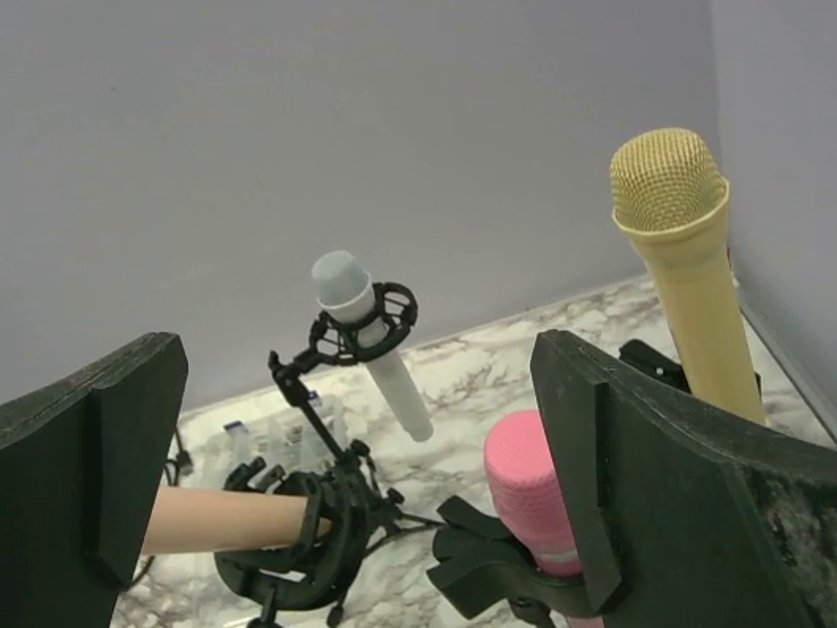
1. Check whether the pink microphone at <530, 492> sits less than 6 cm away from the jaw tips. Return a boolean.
false
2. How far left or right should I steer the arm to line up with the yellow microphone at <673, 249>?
Should be 13.5 cm right.
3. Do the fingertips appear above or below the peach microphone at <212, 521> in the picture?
The fingertips appear above the peach microphone at <212, 521> in the picture.
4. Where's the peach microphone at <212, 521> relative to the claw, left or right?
Left, I think.
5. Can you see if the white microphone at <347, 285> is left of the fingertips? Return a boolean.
true
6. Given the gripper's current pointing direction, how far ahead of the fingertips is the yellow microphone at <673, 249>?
Around 10.0 cm to go.
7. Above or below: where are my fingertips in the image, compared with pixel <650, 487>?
The fingertips appear above pixel <650, 487> in the image.
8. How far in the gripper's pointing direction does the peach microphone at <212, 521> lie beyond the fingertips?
It's 3.2 cm.
